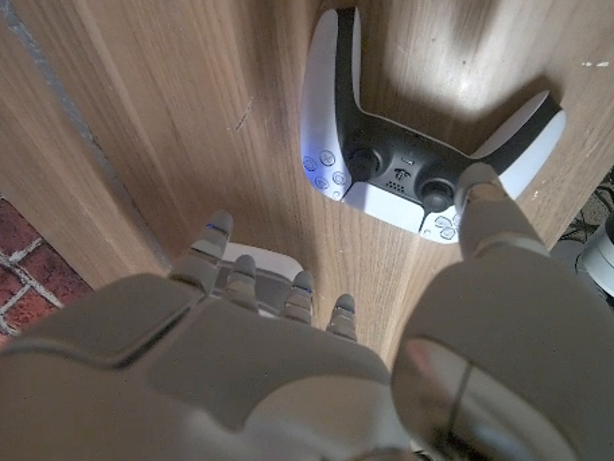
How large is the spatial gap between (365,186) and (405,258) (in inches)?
4.92

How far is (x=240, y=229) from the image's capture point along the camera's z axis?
36.8cm

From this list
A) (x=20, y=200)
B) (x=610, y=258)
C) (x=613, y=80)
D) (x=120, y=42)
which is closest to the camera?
(x=613, y=80)

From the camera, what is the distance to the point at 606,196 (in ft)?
3.159

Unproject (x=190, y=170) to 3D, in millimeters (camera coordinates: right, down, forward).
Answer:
(-119, -57, 331)

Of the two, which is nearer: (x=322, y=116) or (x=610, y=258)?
(x=322, y=116)

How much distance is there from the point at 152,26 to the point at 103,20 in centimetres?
4.5

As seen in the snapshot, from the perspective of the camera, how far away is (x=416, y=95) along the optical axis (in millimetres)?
199

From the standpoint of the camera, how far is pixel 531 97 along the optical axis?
17.4 centimetres

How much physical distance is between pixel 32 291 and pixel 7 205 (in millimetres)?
146

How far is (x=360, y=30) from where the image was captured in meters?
0.182

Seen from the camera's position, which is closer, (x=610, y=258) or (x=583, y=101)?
(x=583, y=101)

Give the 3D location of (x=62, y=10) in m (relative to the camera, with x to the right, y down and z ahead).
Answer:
(-0.187, -0.157, 0.261)

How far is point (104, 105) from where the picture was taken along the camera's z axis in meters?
0.314

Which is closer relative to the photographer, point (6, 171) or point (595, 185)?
point (595, 185)

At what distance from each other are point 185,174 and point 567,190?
0.345 meters

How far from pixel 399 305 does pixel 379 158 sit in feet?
0.723

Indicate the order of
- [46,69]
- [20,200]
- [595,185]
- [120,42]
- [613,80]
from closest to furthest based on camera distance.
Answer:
[613,80]
[595,185]
[120,42]
[46,69]
[20,200]

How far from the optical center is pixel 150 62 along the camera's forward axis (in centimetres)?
26.3

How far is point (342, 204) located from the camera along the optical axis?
0.934 ft

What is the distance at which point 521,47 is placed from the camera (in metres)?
0.162

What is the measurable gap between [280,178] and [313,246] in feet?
0.276

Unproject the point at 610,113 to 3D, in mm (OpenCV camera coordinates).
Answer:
(181, -64, 163)
